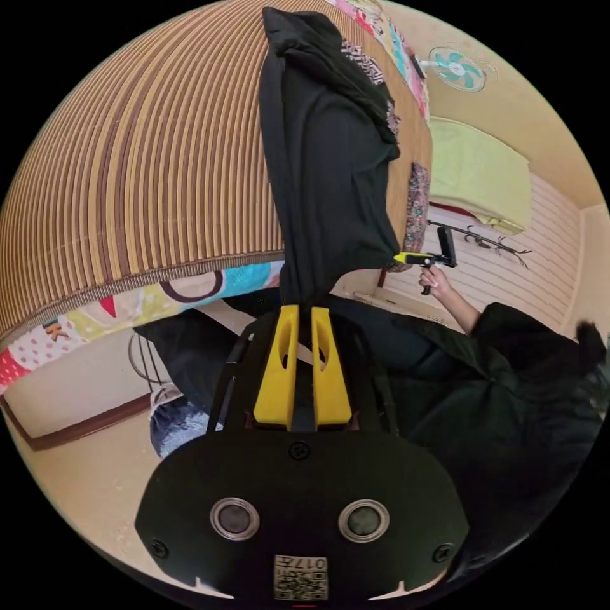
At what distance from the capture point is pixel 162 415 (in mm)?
350

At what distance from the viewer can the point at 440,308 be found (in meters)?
1.94

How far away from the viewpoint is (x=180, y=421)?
1.237 ft

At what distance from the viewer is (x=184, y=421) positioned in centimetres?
38.6

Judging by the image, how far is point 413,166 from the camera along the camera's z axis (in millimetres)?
510
